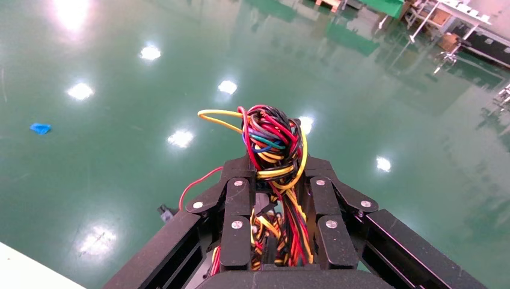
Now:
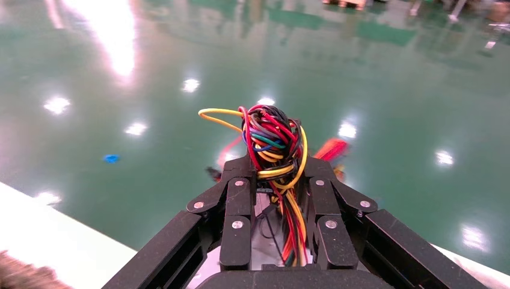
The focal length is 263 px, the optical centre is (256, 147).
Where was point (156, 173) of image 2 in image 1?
[96, 151]
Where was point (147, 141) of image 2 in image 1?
[89, 113]
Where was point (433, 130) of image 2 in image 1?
[380, 142]
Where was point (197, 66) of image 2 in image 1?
[159, 34]
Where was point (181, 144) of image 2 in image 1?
[130, 122]
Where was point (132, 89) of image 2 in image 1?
[78, 49]
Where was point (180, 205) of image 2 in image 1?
[121, 190]
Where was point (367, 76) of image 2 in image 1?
[331, 79]
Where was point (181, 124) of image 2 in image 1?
[132, 99]
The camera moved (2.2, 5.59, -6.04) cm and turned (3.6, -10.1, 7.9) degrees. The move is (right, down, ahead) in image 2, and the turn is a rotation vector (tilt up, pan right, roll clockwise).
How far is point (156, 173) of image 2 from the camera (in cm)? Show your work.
In image 1: (96, 151)
Lens distortion: small
With the camera's turn undone = (96, 151) rotated by (-3.6, 10.1, -7.9) degrees = (156, 184)
Parallax in y = 184 − 173 = 11 px
Pixels from centre = 184 − 147 = 37 px
Depth = (focal length × move down − pixels from centre × move ahead) / parallax = (263 × 5.59 − 37 × (-6.04)) / 11 = (1470.17 − (-223.48)) / 11 = 1693.65 / 11 = 154.0 cm
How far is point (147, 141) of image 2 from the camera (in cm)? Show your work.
In image 1: (89, 113)
Lens distortion: small
With the camera's turn undone = (89, 113) rotated by (-3.6, 10.1, -7.9) degrees = (147, 150)
Parallax in y = 150 − 141 = 9 px, too small to triangulate
Estimated depth ≈ 172.2 cm
